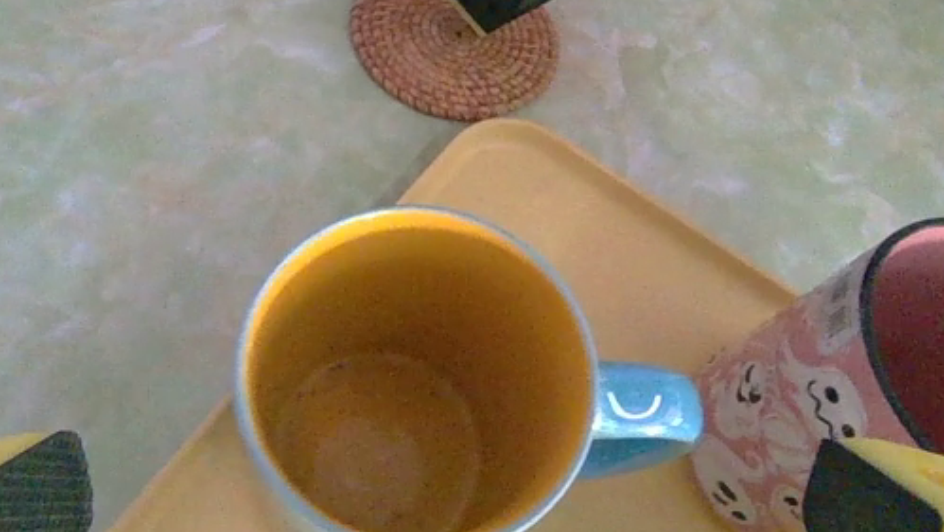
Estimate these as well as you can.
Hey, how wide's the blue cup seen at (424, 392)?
3.3 inches
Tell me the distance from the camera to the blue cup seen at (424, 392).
10.9 inches
